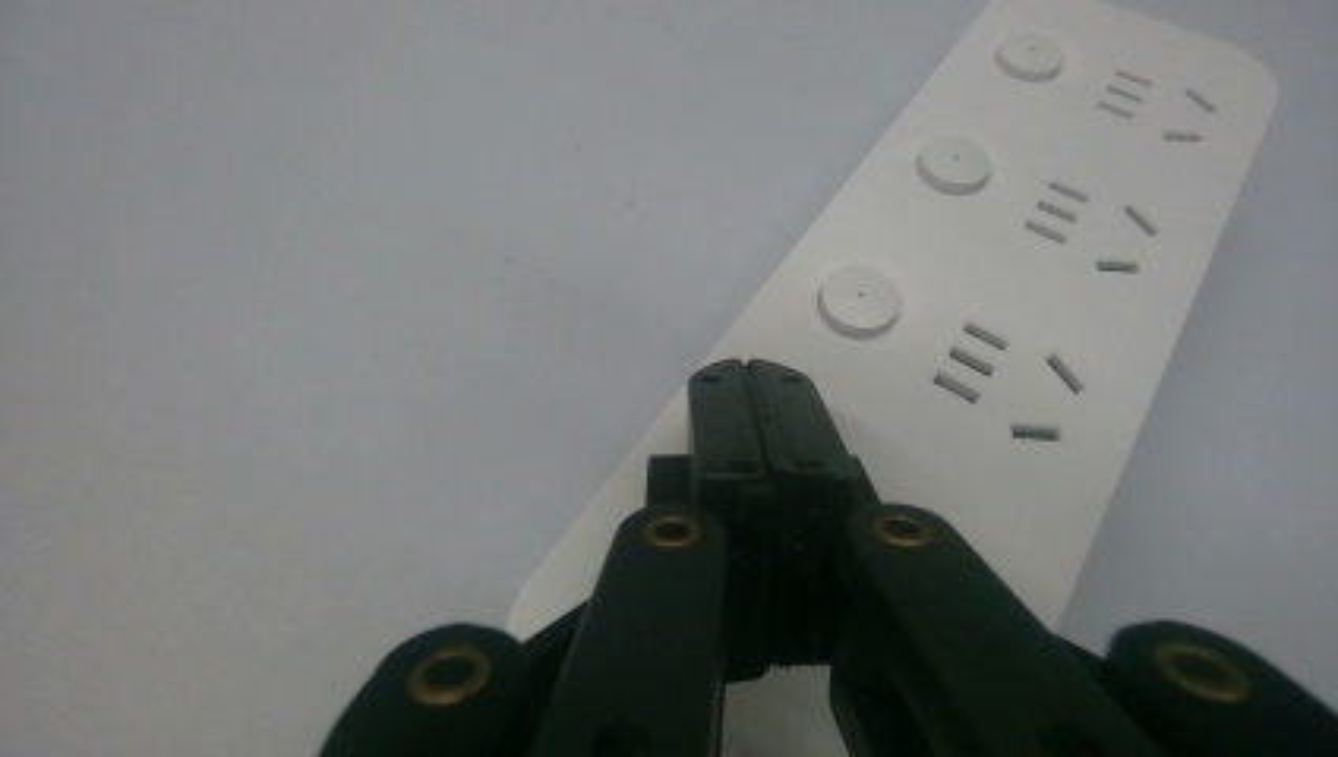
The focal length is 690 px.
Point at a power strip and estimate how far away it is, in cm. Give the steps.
Pixel: (973, 301)
Opposite edges: (883, 135), (1167, 355)
Span in pixels = sqrt((1167 - 883)**2 + (355 - 135)**2) = 359 px
Real span ~ 7.3 cm
Distance from the camera = focal length * real span / span in pixels = 690 * 7.3 / 359 = 14.0 cm
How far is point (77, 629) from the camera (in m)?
0.13
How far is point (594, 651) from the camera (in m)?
0.06
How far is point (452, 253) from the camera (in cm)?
17.4
